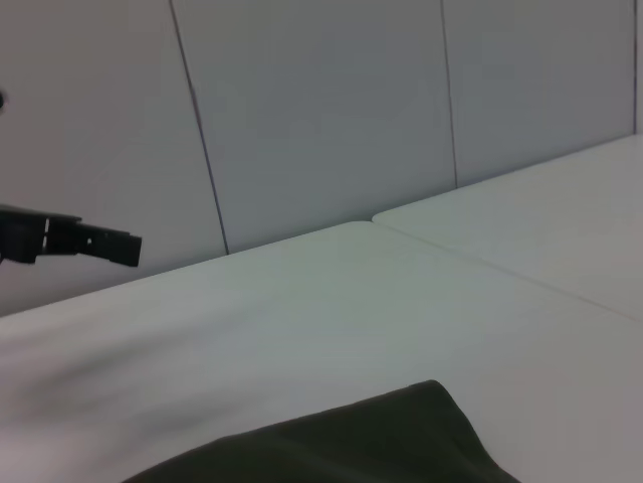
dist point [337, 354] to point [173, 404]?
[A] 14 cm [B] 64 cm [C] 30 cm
A

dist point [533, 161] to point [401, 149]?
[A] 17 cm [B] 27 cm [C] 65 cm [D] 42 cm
B

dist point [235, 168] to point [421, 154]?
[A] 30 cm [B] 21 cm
A

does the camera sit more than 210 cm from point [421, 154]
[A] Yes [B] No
B

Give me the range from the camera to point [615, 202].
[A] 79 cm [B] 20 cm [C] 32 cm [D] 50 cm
A

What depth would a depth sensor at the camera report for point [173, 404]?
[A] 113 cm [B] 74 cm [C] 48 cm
C

